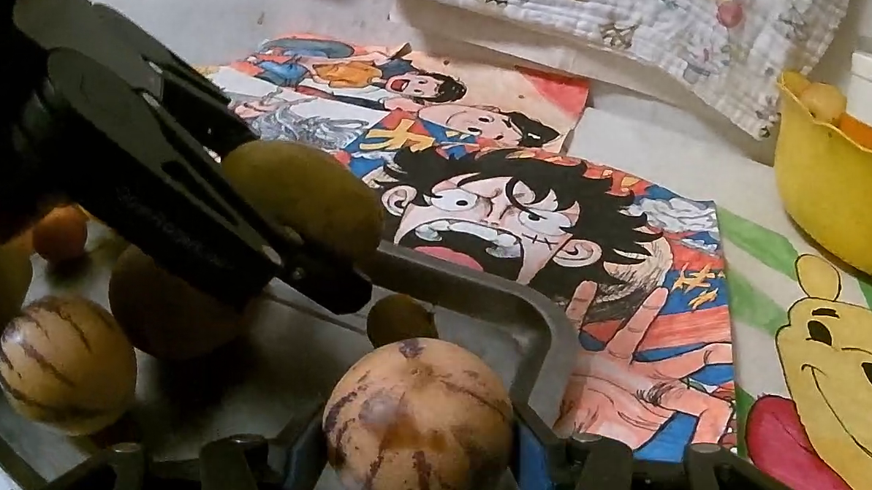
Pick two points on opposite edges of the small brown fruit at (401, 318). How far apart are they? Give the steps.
Real span ≈ 2.6 cm
Edges: (367, 324), (431, 313)
Span in pixels = √((431 - 367)² + (324 - 313)²) = 65 px
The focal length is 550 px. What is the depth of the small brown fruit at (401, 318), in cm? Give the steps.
Depth = focal length × real span / span in pixels = 550 × 2.6 / 65 = 22.0 cm
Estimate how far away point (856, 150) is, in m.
0.257
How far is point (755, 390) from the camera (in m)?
0.214
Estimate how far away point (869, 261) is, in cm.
28.9
